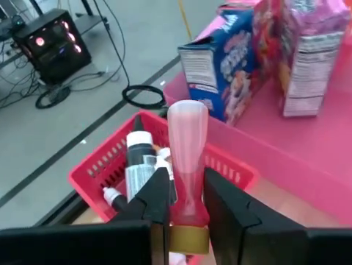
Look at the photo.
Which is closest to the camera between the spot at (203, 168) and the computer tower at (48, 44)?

The spot at (203, 168)

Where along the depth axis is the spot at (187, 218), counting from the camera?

0.1 meters

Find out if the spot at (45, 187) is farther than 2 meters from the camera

No

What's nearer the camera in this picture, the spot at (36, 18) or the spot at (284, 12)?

The spot at (284, 12)

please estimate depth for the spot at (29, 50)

1.8 meters

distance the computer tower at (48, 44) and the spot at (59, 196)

1.3 meters

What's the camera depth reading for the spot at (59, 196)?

1.3 meters

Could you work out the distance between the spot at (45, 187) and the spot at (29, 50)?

1.2 meters

